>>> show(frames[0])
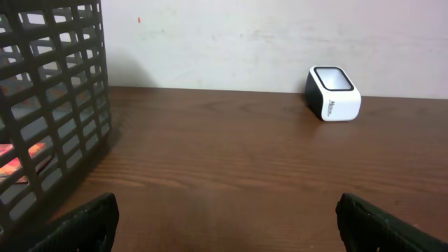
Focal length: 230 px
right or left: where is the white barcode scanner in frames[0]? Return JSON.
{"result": "right"}
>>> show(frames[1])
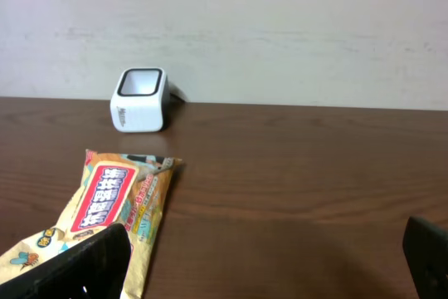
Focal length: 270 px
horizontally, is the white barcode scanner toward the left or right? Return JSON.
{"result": "left"}
